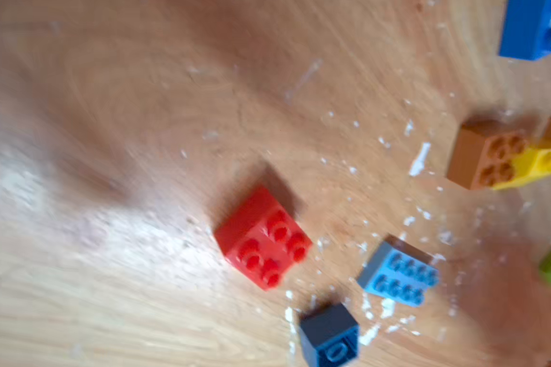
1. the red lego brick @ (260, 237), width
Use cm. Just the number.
3.5
